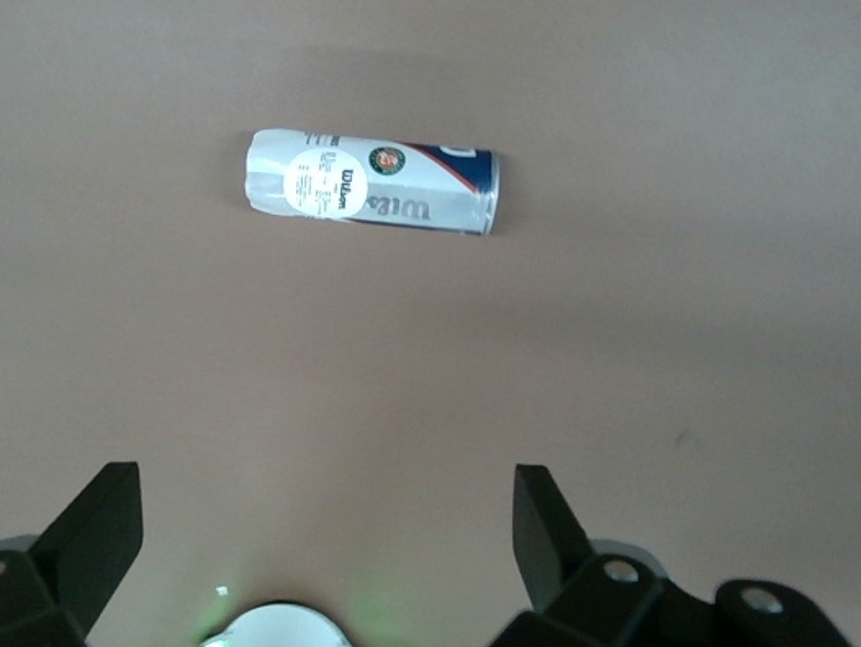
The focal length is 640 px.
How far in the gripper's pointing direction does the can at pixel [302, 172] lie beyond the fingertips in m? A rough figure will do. 0.35 meters
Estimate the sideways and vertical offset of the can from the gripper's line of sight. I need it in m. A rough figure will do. left: 0.04 meters / up: 0.10 meters
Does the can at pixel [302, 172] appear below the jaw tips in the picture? no
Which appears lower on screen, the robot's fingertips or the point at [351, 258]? the robot's fingertips
